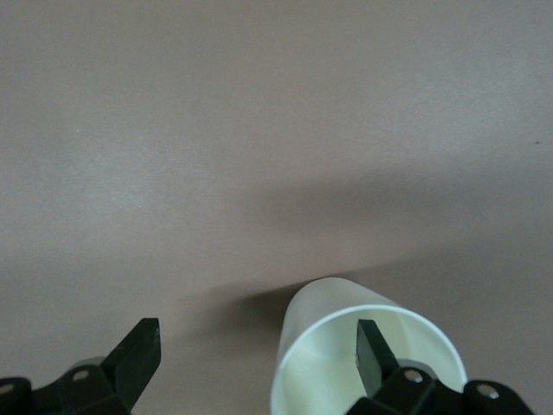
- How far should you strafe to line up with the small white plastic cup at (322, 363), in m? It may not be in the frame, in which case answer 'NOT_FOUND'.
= 0.038 right
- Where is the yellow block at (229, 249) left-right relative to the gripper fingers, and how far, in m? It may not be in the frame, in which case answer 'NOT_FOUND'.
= NOT_FOUND
